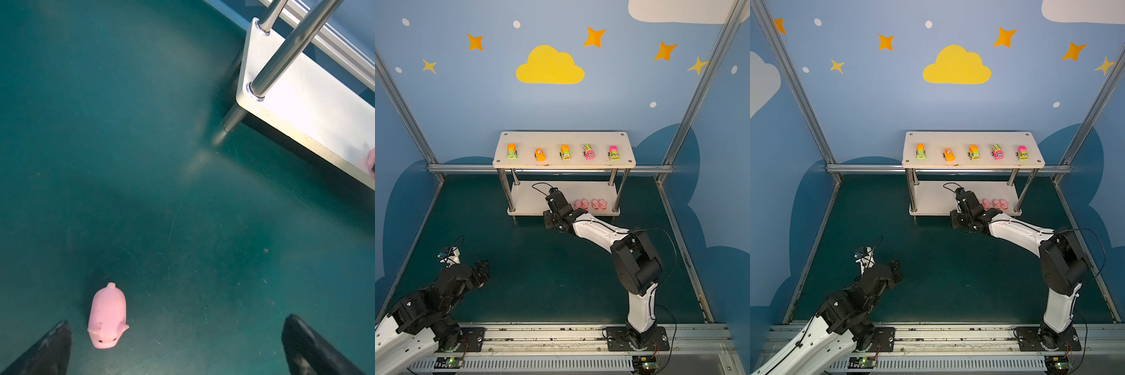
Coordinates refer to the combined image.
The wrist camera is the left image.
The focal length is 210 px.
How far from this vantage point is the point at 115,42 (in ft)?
1.027

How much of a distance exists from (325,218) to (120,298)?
355 millimetres

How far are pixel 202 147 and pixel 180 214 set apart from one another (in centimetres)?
10.5

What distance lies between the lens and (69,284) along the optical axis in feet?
0.588

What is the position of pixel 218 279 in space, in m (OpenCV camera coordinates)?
(0.035, 0.101, 0.243)

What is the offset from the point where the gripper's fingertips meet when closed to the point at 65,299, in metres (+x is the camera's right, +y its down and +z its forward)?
(-0.103, 0.034, 0.084)

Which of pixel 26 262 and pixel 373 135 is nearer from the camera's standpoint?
pixel 26 262

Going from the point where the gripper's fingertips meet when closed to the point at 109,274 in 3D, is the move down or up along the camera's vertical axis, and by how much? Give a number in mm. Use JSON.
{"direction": "down", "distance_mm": 22}

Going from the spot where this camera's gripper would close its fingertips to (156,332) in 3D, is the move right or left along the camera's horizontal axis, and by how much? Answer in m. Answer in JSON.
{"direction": "left", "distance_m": 0.025}

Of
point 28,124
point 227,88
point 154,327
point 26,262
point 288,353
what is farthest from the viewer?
point 227,88

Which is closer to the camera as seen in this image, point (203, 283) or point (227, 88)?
point (203, 283)

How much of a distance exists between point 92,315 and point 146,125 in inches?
8.37

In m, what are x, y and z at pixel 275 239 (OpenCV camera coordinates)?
(0.124, 0.071, 0.303)

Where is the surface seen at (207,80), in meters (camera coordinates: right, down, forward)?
(0.032, -0.165, 0.369)

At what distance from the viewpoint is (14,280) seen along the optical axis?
0.164 m

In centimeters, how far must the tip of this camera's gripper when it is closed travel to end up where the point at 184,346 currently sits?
14.4

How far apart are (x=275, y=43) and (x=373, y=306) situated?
42.8cm

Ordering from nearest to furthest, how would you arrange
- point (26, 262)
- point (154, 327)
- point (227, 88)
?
point (26, 262) → point (154, 327) → point (227, 88)

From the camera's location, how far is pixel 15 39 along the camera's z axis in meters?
0.249

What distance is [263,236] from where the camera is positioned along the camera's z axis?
0.296 m

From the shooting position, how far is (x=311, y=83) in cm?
38.1

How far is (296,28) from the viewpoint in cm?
23.6

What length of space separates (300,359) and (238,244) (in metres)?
0.198

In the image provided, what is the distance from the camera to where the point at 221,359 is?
211mm

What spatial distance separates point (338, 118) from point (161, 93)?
0.979 feet

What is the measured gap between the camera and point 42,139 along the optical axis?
21.8 centimetres

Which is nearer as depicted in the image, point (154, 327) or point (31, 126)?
point (154, 327)
